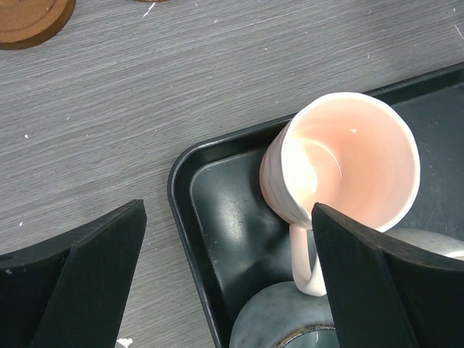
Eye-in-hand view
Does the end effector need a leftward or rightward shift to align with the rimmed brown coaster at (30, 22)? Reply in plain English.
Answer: With respect to the fingers, the rimmed brown coaster at (30, 22) is located on the left.
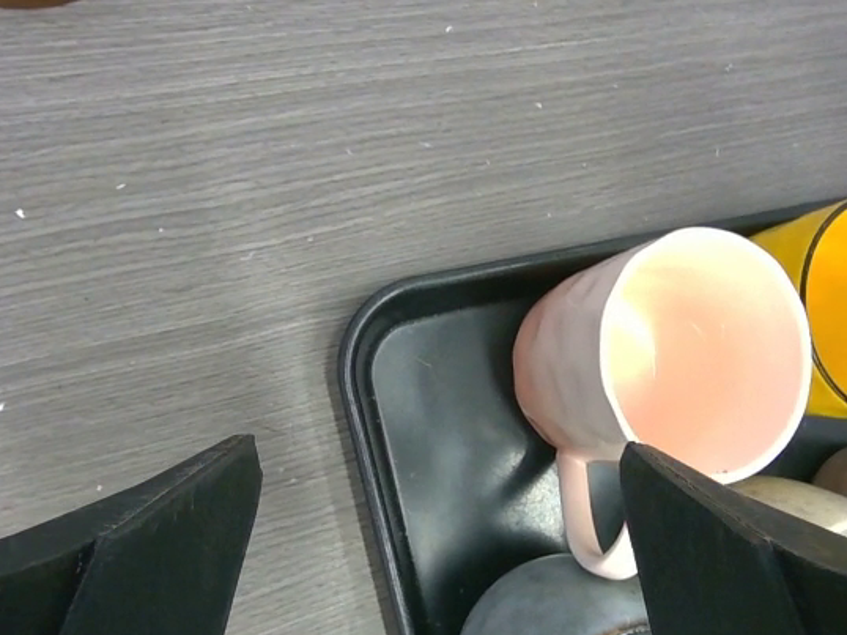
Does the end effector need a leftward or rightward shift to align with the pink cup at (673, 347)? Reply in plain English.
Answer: With respect to the fingers, the pink cup at (673, 347) is located on the right.
